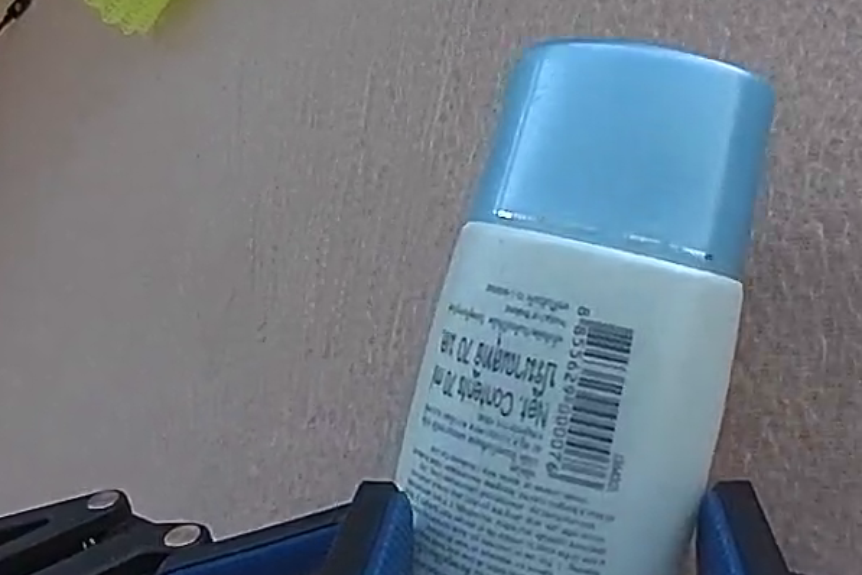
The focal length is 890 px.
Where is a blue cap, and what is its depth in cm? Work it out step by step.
Position in the image: (637, 150)
Edge pixels: (499, 118), (762, 176)
Size in pixels = √((762 - 499)² + (176 - 118)²) = 269 px
True size ≈ 3.8 cm
Depth = focal length · true size / size in pixels = 890 · 3.8 / 269 = 12.6 cm
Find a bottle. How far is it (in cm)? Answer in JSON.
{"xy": [573, 379], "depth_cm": 11.4}
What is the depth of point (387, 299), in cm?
20.8
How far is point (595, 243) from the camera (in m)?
0.116
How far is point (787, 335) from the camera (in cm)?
14.6
